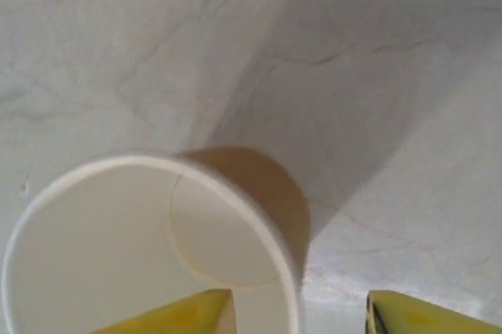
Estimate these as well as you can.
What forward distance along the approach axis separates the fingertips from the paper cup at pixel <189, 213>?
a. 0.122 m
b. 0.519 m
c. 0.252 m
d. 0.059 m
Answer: a. 0.122 m
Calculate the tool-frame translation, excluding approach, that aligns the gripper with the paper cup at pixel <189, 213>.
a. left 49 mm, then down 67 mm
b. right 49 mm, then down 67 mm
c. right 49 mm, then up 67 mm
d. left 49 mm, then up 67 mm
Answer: a. left 49 mm, then down 67 mm
